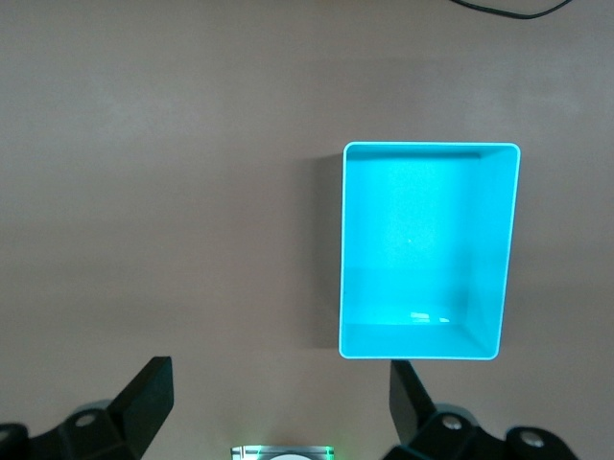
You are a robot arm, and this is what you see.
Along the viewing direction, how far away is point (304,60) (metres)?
0.559 m
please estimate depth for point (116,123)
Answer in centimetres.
58.0 cm
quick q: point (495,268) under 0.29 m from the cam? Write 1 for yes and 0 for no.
0
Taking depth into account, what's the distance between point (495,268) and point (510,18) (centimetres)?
37.2 cm
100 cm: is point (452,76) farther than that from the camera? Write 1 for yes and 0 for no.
0
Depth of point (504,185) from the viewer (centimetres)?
51.1 cm
